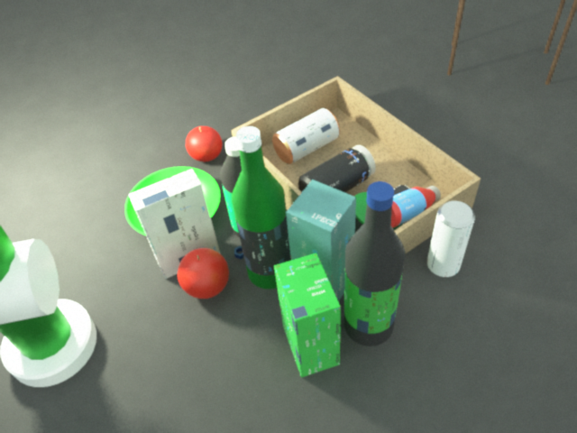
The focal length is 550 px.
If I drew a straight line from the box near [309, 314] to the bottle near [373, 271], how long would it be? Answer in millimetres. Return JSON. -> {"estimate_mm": 95}
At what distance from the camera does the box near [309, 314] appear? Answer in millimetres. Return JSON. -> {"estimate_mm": 675}
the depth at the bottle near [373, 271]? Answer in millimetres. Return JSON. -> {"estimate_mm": 677}
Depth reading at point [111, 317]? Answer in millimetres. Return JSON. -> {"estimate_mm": 884}
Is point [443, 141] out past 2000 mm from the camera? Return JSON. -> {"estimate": false}
